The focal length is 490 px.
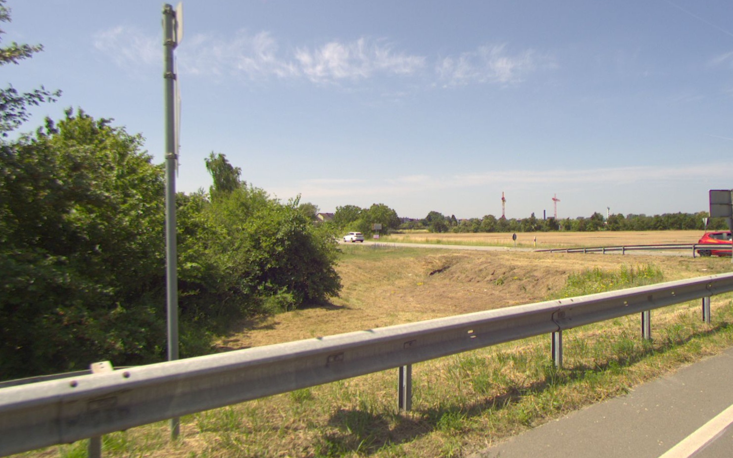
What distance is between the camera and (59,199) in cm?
761

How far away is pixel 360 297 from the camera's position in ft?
86.8

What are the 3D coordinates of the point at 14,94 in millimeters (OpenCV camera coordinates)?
(-5220, -1931, 7633)

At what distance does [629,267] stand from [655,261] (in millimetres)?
1373

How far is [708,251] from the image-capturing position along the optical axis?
2509 cm

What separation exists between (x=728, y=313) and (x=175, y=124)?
355 inches

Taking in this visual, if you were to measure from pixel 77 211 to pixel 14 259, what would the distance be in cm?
353

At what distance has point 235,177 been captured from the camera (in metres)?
52.5

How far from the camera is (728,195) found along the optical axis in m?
22.2

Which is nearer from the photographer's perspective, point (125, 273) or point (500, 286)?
point (125, 273)

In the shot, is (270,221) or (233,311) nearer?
(233,311)

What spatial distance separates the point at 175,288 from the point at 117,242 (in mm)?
2745

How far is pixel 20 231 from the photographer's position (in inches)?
308

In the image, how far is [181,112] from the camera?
3.24 m

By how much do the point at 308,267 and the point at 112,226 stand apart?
743cm

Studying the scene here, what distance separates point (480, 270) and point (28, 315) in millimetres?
26902

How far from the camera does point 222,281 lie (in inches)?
507

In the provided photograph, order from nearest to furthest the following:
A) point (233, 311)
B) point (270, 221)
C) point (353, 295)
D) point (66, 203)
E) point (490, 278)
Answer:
1. point (66, 203)
2. point (233, 311)
3. point (270, 221)
4. point (353, 295)
5. point (490, 278)

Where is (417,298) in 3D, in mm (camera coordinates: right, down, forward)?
(2842, 3669, 26700)

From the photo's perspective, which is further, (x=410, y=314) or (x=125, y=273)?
(x=410, y=314)

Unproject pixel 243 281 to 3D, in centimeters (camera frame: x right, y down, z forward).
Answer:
(-353, 147, 1450)

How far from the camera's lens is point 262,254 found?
586 inches

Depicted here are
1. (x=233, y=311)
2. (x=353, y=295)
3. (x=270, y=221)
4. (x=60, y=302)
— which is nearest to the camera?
(x=60, y=302)
